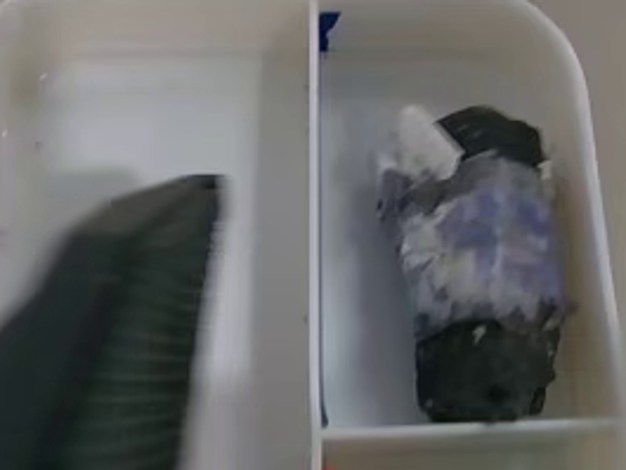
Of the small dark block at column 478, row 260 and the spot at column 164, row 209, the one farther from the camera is the small dark block at column 478, row 260.
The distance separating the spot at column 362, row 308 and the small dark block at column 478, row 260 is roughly 2 centimeters.
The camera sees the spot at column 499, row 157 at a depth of 13 centimeters.
